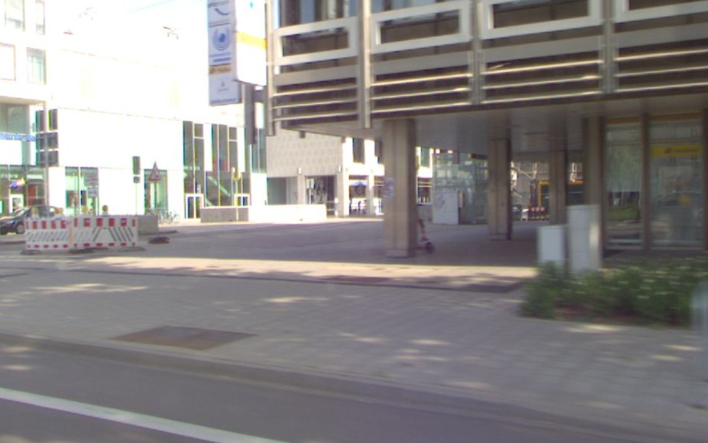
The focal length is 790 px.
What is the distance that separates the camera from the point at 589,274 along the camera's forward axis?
1038 centimetres

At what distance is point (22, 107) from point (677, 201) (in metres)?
52.5

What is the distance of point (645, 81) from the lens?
15335 millimetres

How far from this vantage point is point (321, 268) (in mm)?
16695

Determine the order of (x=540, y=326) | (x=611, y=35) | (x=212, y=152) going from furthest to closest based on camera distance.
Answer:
(x=212, y=152) → (x=611, y=35) → (x=540, y=326)

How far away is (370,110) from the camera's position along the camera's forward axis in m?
16.9

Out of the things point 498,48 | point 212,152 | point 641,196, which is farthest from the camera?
point 212,152

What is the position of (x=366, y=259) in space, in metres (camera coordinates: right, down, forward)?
(0.25, 0.85, 18.29)

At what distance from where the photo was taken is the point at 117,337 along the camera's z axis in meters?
8.87

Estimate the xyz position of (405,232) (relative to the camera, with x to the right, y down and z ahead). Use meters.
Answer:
(1.16, 0.23, 18.25)

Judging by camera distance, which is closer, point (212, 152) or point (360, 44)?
point (360, 44)

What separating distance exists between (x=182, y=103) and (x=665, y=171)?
60432mm

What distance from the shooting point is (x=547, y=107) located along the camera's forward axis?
16592 millimetres

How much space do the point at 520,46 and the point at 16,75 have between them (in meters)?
47.5

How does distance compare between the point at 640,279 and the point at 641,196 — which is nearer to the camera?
the point at 640,279

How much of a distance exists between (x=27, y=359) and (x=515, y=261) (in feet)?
37.0

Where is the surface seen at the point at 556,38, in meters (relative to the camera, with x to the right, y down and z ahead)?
(4.07, -3.54, 16.13)

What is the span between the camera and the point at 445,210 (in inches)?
1840

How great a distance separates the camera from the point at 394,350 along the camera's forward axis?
316 inches

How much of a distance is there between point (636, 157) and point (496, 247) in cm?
431

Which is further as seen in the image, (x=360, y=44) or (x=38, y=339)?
(x=360, y=44)

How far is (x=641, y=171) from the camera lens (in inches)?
725

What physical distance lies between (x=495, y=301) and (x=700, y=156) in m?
8.88
